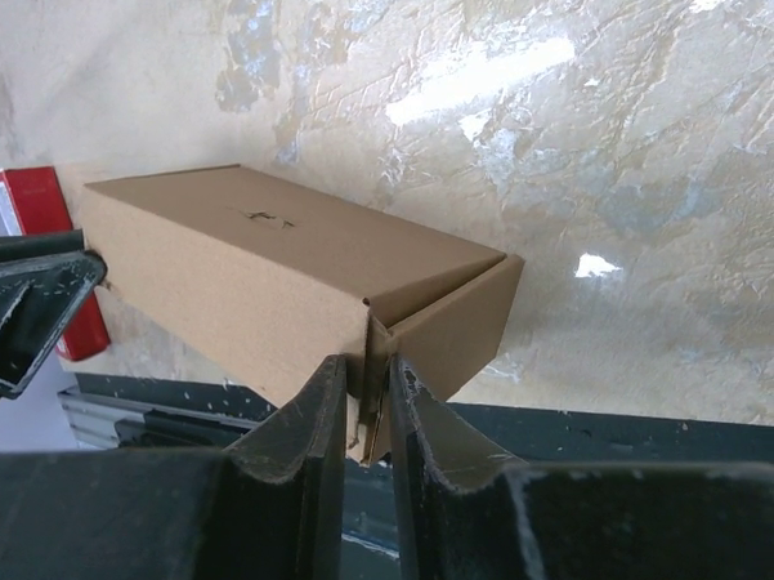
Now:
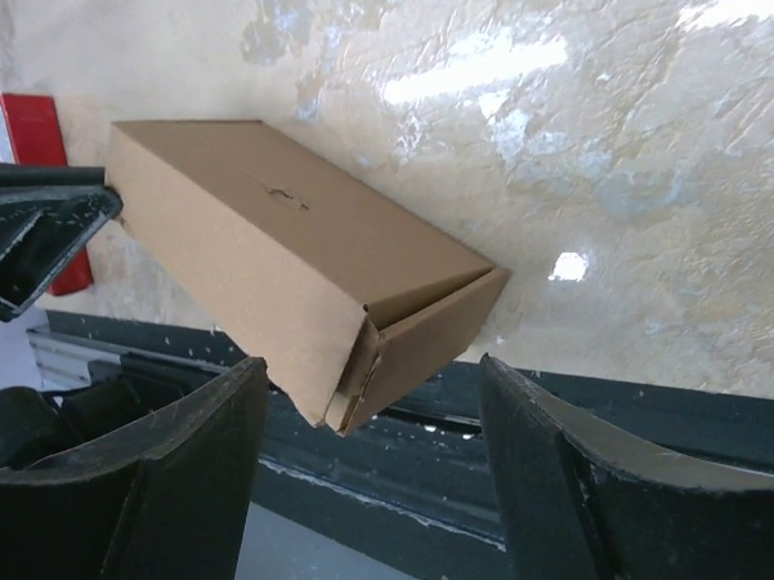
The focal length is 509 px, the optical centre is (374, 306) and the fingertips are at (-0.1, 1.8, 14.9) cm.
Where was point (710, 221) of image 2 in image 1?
[738, 230]
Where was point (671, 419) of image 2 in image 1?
[725, 456]
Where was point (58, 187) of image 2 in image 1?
[40, 258]
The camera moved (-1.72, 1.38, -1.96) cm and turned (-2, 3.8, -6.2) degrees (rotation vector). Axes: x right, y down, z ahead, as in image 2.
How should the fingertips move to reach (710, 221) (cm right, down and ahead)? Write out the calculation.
In image 1: (738, 230)
Lens distortion: small
Without the rotation = (738, 230) rotated by (2, -3.8, 6.2) degrees = (697, 252)
Parallax in y = 252 − 221 = 31 px
Pixels from centre = 252 − 306 = -54 px
Depth = (focal length × move down − pixels from centre × move ahead) / parallax = (509 × 1.38 − (-54) × (-1.96)) / 31 = (702.42 − 105.84) / 31 = 596.58 / 31 = 19.2 cm
Right of the camera ≈ 12.9 cm
Down from the camera ≈ -3.3 cm
Offset = (right, down, depth) − fingertips = (12.9, -3.3, 19.2) − (-0.1, 1.8, 14.9) = (13.0, -5.1, 4.3) cm
Is that point where the fingertips would close? no
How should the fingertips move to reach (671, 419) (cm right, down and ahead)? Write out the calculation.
In image 1: (725, 456)
Lens distortion: small
Without the rotation = (725, 456) rotated by (2, -3.8, 6.2) degrees = (658, 465)
Parallax in y = 465 − 419 = 46 px
Pixels from centre = 465 − 306 = 159 px
Depth = (focal length × move down − pixels from centre × move ahead) / parallax = (509 × 1.38 − 159 × (-1.96)) / 46 = (702.42 − (-311.64)) / 46 = 1014.06 / 46 = 22.0 cm
Right of the camera ≈ 13.0 cm
Down from the camera ≈ 4.9 cm
Offset = (right, down, depth) − fingertips = (13.0, 4.9, 22.0) − (-0.1, 1.8, 14.9) = (13.1, 3.1, 7.1) cm
Is that point where the fingertips would close? no
